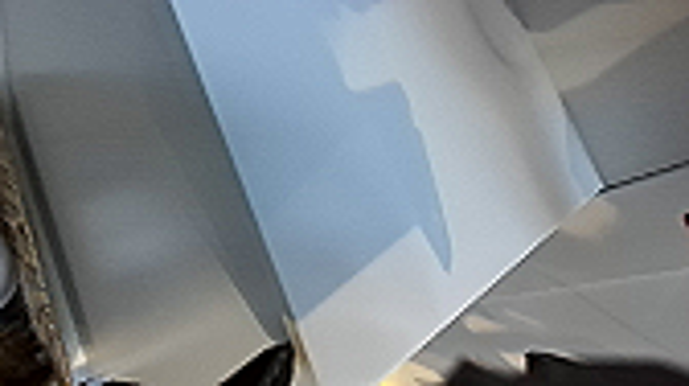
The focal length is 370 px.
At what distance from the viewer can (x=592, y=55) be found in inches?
14.54

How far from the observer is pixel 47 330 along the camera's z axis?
49.1 centimetres

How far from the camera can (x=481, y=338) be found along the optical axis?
57.7 cm

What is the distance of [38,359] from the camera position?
553 mm

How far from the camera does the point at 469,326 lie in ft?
1.901

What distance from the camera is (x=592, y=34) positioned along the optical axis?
361 mm
